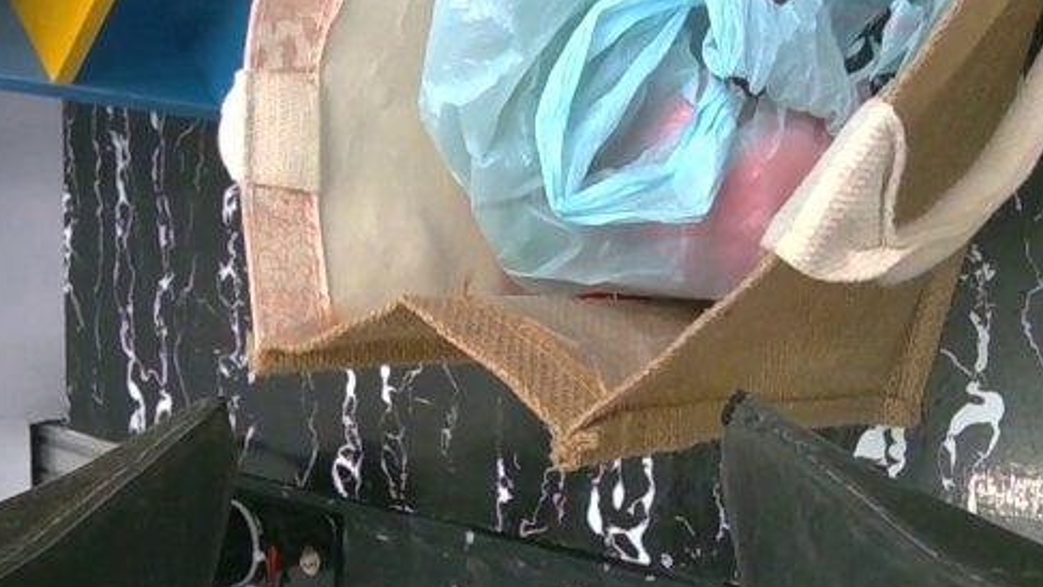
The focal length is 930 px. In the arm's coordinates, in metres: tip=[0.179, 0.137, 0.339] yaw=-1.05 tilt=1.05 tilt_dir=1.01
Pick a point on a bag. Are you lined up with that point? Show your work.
Bag: pixel (602, 384)
Where the gripper would land if it went straight down: (947, 339)
Gap right in the picture ≈ -0.027 m
Gap up in the picture ≈ -0.002 m
Picture right, in the arm's axes = (cos(yaw), sin(yaw)) = (cos(-1.05), sin(-1.05)) = (0.498, -0.867)
Picture up, in the arm's axes = (-sin(yaw), cos(yaw)) = (0.867, 0.498)
Move = gap right × picture right + gap up × picture up = -0.027 × (0.498, -0.867) + (-0.002) × (0.867, 0.498) = (-0.015, 0.022) m
Goal = tip + move = (0.179, 0.137) + (-0.015, 0.022) = (0.164, 0.159) m
Length of the move = √((-0.015)² + 0.022²) = 0.027 m
Lined up (within 0.02 m)? 0.027 ≥ 0.02, so no
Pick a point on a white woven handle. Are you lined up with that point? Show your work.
White woven handle: pixel (836, 236)
Where the gripper would land if it went straight down: (947, 339)
Gap right in the picture ≈ 0.032 m (measured parallel to the ground, though from here the point appears left of the landing spot)
Gap up in the picture ≈ 0.031 m
Picture right, in the arm's axes = (cos(yaw), sin(yaw)) = (cos(-1.05), sin(-1.05)) = (0.498, -0.867)
Picture up, in the arm's axes = (-sin(yaw), cos(yaw)) = (0.867, 0.498)
Move = gap right × picture right + gap up × picture up = 0.032 × (0.498, -0.867) + 0.031 × (0.867, 0.498) = (0.043, -0.012) m
Goal = tip + move = (0.179, 0.137) + (0.043, -0.012) = (0.222, 0.125) m
Length of the move = √(0.043² + (-0.012)²) = 0.045 m
Lined up (within 0.02 m)? 0.045 ≥ 0.02, so no
